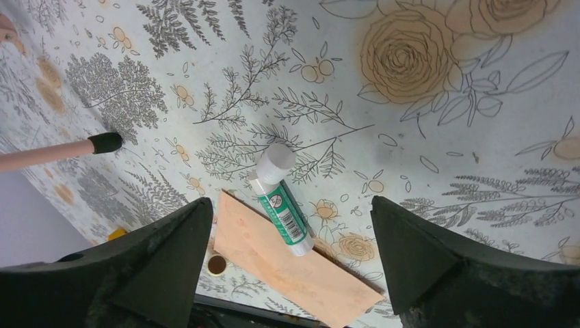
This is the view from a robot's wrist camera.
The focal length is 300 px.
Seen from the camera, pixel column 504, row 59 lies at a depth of 0.113 m.
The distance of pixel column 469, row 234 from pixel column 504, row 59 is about 0.098 m.
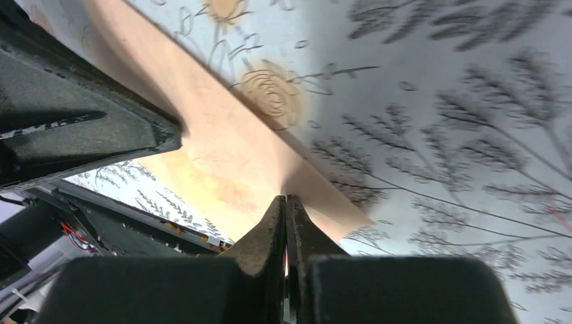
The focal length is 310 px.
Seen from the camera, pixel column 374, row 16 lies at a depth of 0.085 m.
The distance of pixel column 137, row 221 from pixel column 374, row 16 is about 0.313 m.
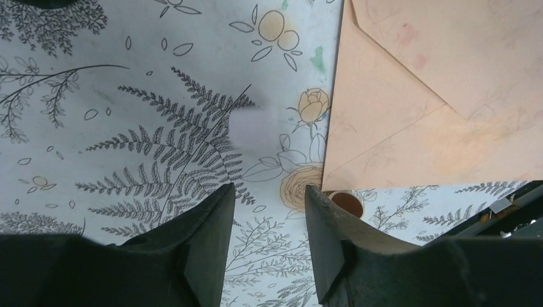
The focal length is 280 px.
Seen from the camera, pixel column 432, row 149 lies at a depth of 0.160 m.
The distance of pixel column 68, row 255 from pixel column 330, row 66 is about 0.125 m.
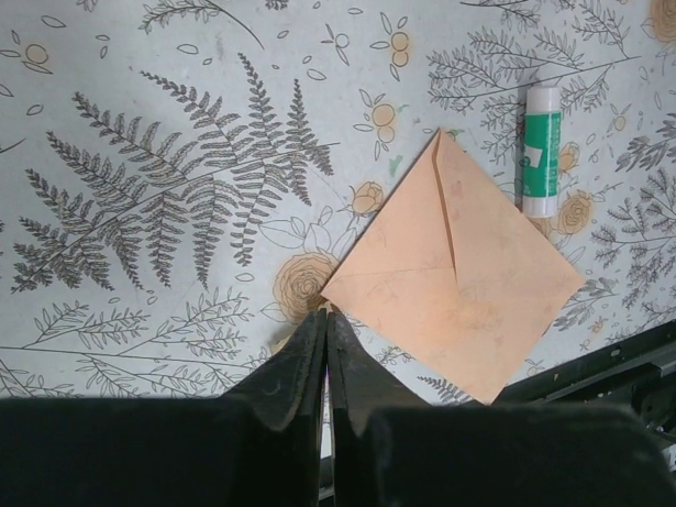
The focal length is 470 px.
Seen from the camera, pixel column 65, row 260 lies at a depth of 0.209 m.
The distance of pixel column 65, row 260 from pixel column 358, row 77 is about 0.163 m.
